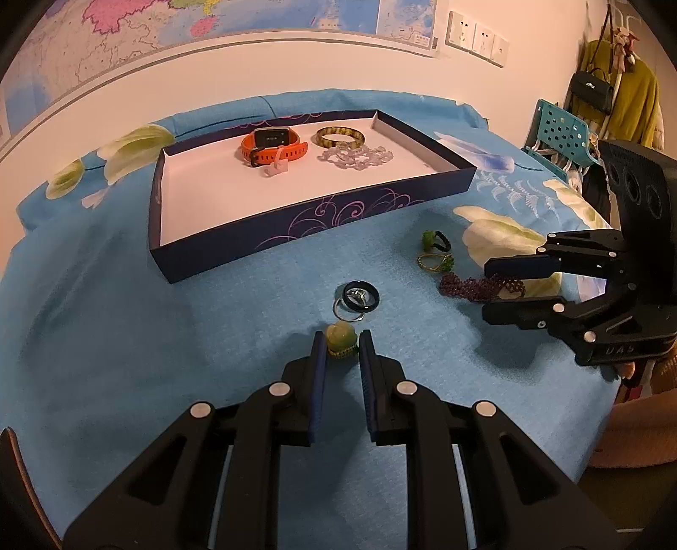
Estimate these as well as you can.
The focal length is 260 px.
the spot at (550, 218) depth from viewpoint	24.5 cm.
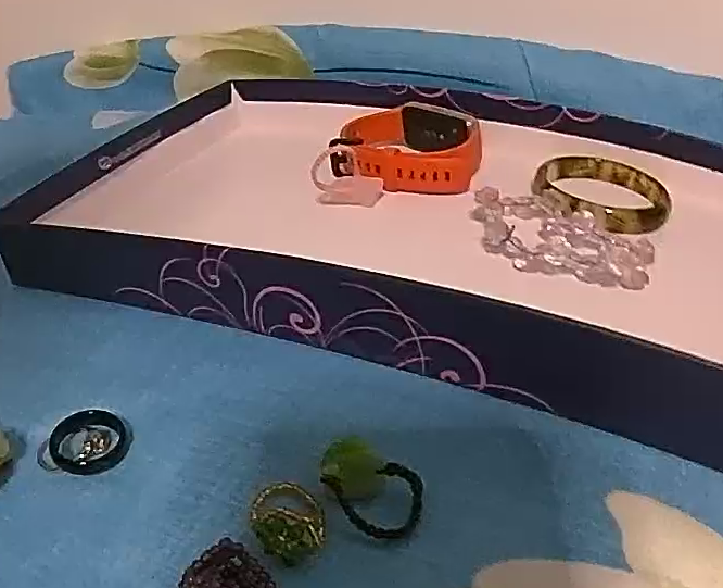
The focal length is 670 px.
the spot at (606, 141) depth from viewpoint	30.7 cm.
